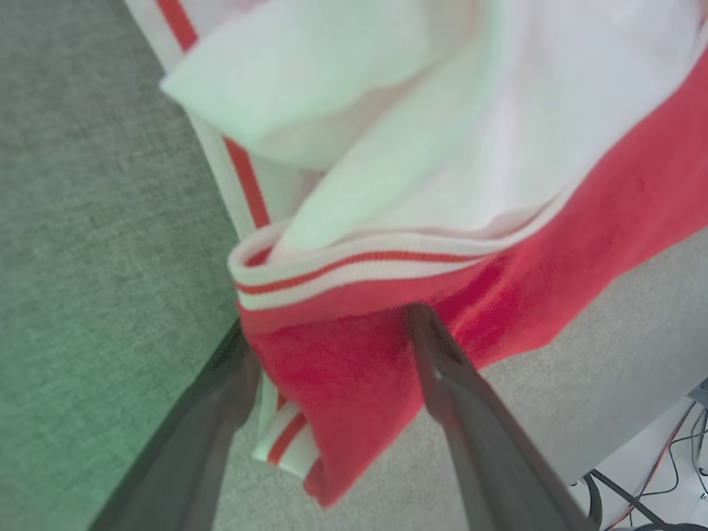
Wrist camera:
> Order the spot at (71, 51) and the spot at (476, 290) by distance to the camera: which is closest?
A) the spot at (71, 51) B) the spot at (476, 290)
A
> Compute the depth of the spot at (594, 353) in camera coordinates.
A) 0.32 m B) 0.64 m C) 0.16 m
C
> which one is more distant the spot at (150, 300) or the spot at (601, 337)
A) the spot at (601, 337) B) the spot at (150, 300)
A
